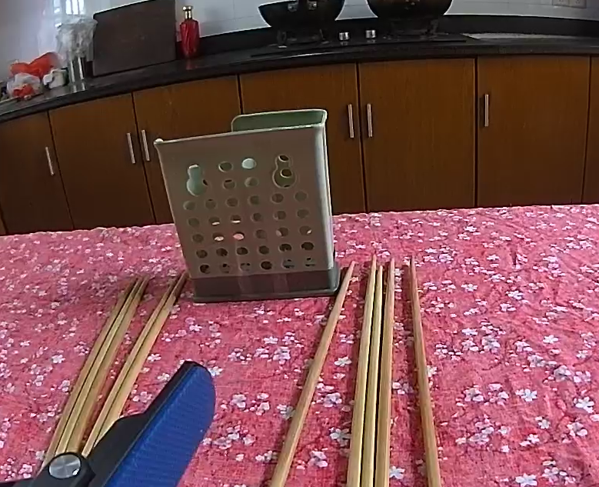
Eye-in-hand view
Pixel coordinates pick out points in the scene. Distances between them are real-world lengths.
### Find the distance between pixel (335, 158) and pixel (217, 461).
Looks like 135.8 cm.

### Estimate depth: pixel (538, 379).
That's 26.5 cm.

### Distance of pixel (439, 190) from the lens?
Pixel (439, 190) sits about 155.3 cm away.

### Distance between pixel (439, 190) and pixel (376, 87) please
41.4 cm or so.

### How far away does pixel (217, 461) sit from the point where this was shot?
It's roughly 25.2 cm from the lens.

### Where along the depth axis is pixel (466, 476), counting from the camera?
Maybe 21.4 cm.

